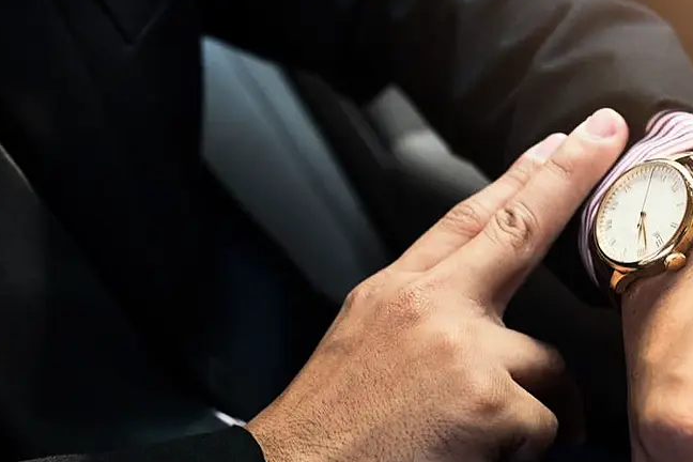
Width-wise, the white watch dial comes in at 4 centimetres.
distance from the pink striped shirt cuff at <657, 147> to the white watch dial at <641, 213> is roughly 4 centimetres
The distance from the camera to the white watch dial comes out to 45 centimetres.
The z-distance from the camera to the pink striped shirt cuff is 48 centimetres.
